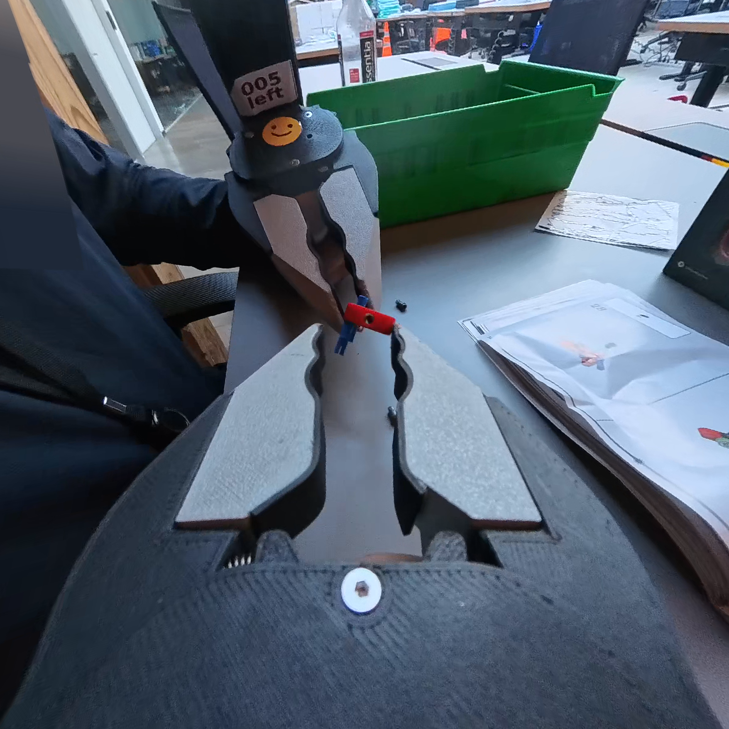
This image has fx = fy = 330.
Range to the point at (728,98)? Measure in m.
3.065 m

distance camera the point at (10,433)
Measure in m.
0.178 m

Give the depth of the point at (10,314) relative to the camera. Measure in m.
0.197 m

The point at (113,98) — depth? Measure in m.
3.305 m

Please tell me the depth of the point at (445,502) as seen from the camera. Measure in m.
0.067 m

